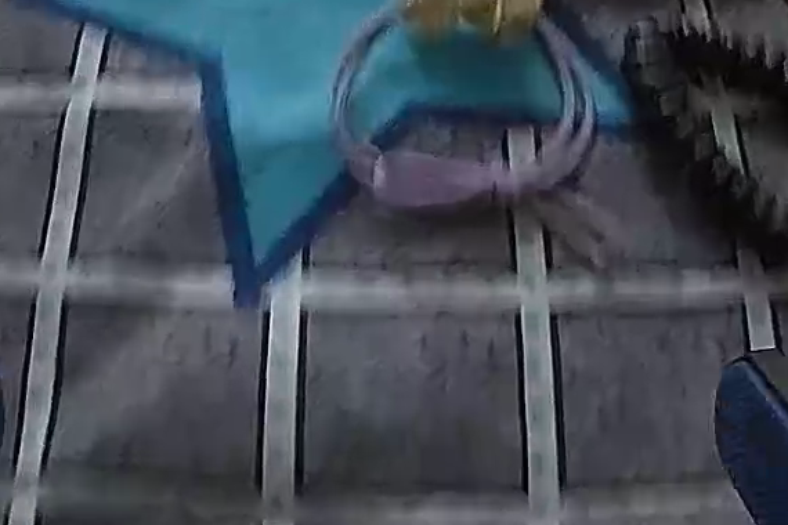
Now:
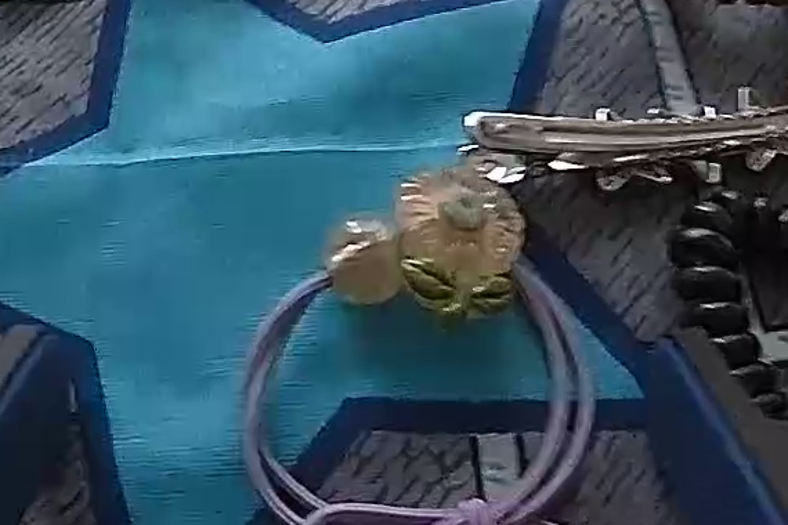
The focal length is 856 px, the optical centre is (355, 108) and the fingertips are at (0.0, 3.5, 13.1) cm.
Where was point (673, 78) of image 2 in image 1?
out of view
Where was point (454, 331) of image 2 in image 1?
[491, 56]
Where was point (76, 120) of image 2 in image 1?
out of view
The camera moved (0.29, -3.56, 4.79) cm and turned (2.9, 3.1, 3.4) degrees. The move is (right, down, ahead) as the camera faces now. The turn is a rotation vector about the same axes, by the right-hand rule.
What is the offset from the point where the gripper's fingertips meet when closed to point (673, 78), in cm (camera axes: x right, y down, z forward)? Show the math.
Match in image 1: out of view, so can't triangulate
Estimated depth ≈ 14.9 cm
Right of the camera ≈ 5.8 cm
Down from the camera ≈ -0.6 cm
From the fingertips = (right, down, depth) - fingertips = (5.8, -0.6, 14.9) - (0.0, 3.5, 13.1) = (5.8, -4.1, 1.8) cm
Between the fingers? no
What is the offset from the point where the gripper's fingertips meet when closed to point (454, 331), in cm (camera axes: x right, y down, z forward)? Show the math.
Match in image 1: (491, 56)
Lens distortion: small
With the camera's turn undone = (491, 56) rotated by (-2.9, -3.1, -3.4) degrees = (442, 93)
Disparity in y = 93 - 331 = -238 px
Pixels from centre = 93 - 108 = -15 px
Depth = (focal length * move down - pixels from centre * move ahead) / disparity = (856 * (-3.56) - (-15) * 4.79) / (-238) = (-3047.36 - (-71.85)) / (-238) = -2975.51 / (-238) = 12.5 cm
Right of the camera = (x - centre x) * depth / focal length = (454 - 355) * 12.5 / 856 = 1.4 cm
Down from the camera = (y - centre y) * depth / focal length = (331 - 108) * 12.5 / 856 = 3.3 cm
From the fingertips = (right, down, depth) - fingertips = (1.4, 3.3, 12.5) - (0.0, 3.5, 13.1) = (1.4, -0.2, -0.6) cm
Between the fingers? yes
